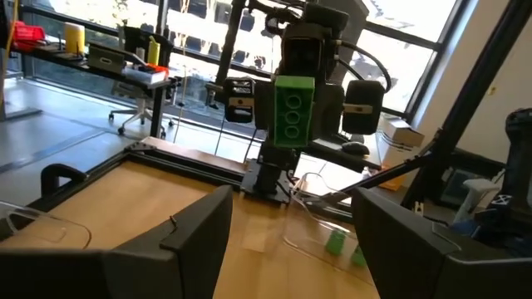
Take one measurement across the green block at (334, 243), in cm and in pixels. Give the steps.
True size: about 5.2 cm
Edge pixels: (332, 253), (339, 230)
Apparent size = sqrt((339 - 332)^2 + (253 - 230)^2) = 24 px
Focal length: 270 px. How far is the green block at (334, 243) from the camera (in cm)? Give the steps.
Distance from the camera = focal length * true size / apparent size = 270 * 5.2 / 24 = 58.5 cm
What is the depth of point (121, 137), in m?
2.655
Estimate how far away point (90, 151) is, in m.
2.278
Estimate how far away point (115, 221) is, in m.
0.483
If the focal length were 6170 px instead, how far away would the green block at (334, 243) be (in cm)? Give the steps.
Distance from the camera = focal length * true size / apparent size = 6170 * 5.2 / 24 = 1336.8 cm
